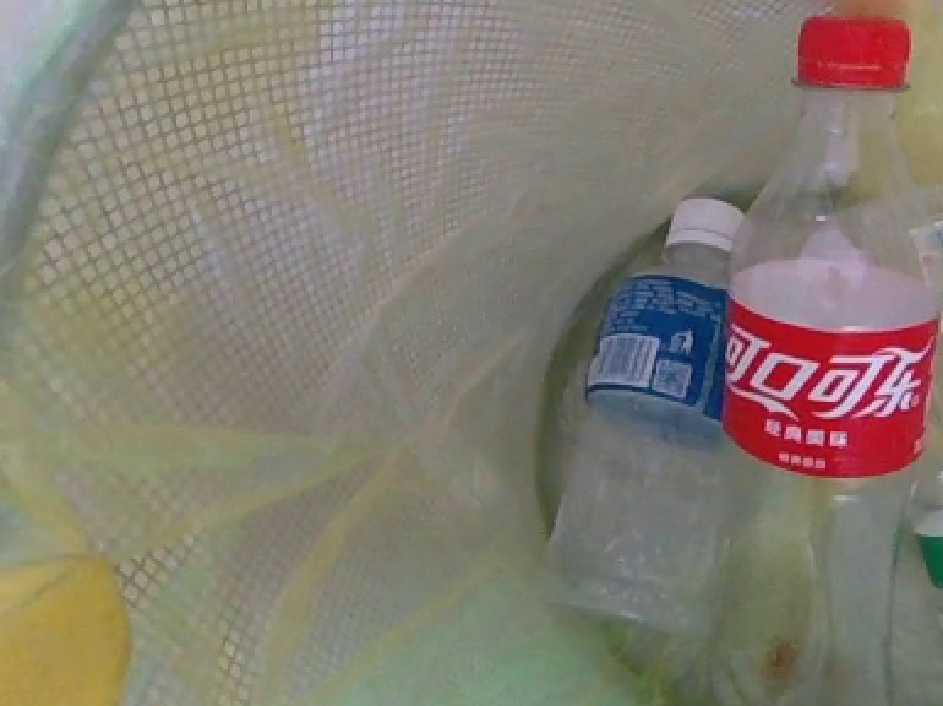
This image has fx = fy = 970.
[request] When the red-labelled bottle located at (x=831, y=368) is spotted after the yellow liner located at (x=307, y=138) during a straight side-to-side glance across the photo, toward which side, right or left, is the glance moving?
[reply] right
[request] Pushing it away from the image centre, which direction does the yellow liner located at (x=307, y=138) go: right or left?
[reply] left
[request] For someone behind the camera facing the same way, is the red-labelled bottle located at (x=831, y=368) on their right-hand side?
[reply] yes
